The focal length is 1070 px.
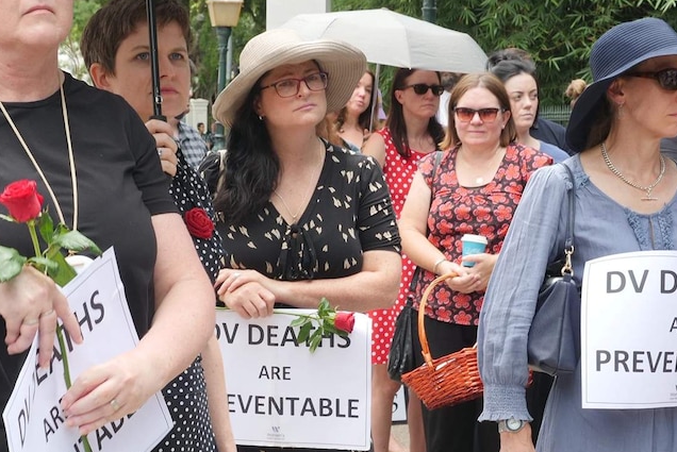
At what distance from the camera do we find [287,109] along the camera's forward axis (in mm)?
4039

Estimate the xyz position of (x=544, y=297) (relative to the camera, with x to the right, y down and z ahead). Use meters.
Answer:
(0.61, 0.21, 3.17)

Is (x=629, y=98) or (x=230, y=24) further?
(x=230, y=24)

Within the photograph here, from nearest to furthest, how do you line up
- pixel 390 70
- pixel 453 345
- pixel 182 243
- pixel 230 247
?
pixel 182 243 → pixel 230 247 → pixel 453 345 → pixel 390 70

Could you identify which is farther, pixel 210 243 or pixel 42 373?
pixel 210 243

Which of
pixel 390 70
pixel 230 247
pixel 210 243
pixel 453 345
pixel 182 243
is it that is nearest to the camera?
pixel 182 243

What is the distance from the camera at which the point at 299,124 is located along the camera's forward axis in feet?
13.2

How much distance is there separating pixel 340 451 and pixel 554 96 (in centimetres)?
1336

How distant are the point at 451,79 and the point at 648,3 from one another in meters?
8.39

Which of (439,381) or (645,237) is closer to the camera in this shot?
(645,237)

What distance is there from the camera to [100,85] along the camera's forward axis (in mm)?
3681

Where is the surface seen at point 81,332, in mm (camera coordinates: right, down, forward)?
(-487, 201, 2024)

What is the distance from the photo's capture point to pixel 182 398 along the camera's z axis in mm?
2784

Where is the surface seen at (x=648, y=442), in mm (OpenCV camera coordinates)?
(903, 632, 3138)

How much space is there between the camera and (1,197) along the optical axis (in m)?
1.74

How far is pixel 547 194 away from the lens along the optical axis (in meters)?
3.19

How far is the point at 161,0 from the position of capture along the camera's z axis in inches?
135

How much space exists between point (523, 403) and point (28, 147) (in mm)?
1702

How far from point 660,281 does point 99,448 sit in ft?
5.56

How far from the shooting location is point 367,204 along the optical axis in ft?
13.4

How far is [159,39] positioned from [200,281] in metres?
1.31

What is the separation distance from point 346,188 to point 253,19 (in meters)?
27.1

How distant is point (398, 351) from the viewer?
17.1ft
